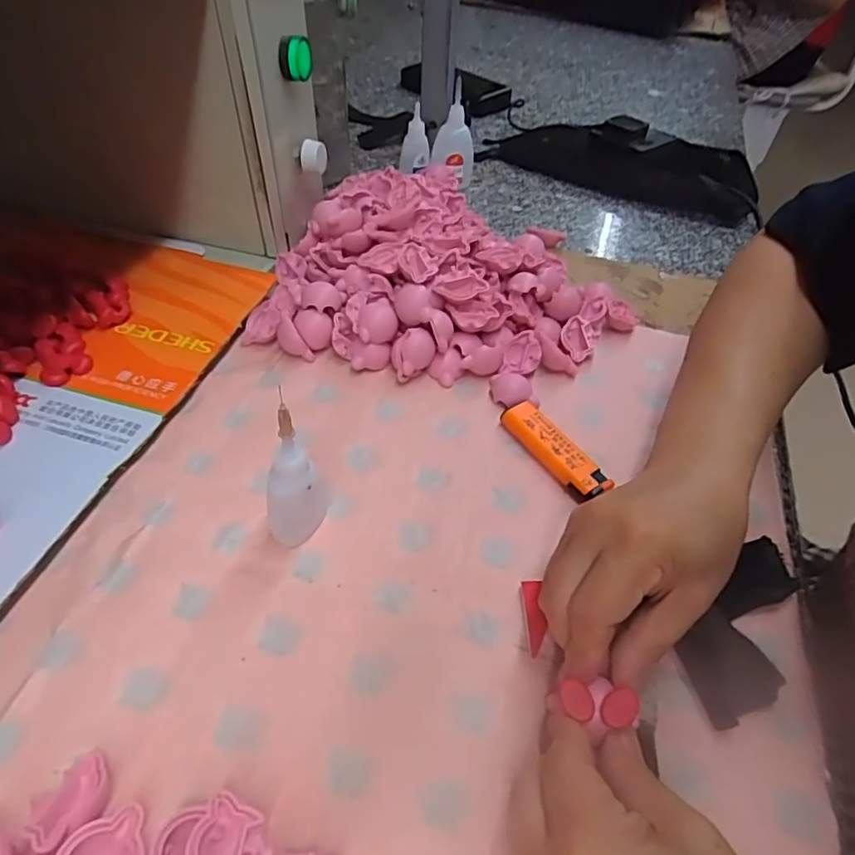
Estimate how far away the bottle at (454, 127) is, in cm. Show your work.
Edge pixels: (459, 75), (459, 185)
True size ~ 11.4 cm
Size in the image = 185 - 75 = 110 px
Focal length ~ 560 px
Distance = focal length * true size / size in the image = 560 * 11.4 / 110 = 58.0 cm
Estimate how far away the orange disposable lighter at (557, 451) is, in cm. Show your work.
Edge pixels: (510, 407), (598, 495)
True size ~ 7.7 cm
Size in the image = sqrt((598 - 510)**2 + (495 - 407)**2) = 124 px
Distance = focal length * true size / size in the image = 560 * 7.7 / 124 = 34.8 cm
